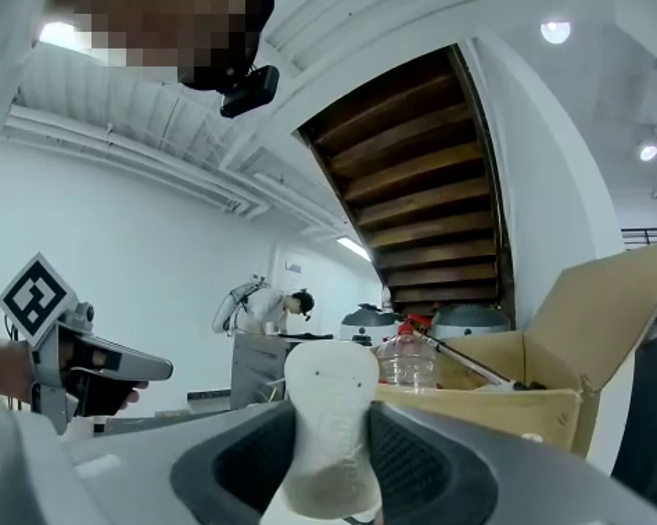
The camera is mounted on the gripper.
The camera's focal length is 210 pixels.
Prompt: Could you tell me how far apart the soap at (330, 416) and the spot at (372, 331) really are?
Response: Approx. 150.6cm

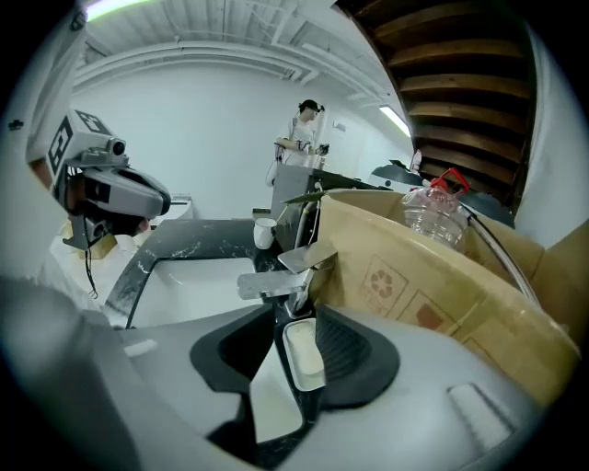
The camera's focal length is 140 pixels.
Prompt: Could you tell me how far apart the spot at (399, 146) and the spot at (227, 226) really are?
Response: Approx. 435.6cm

